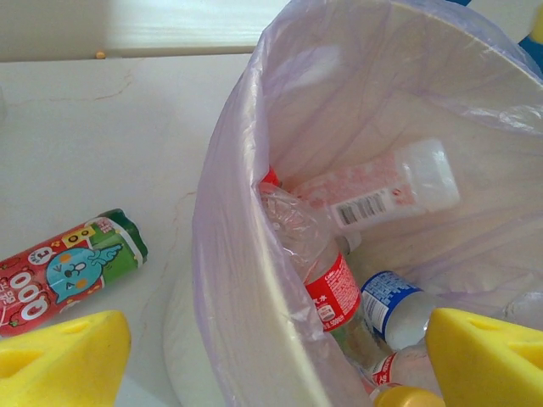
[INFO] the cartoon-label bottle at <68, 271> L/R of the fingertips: left
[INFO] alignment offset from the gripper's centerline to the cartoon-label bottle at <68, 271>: 16.8 cm left and 9.5 cm down
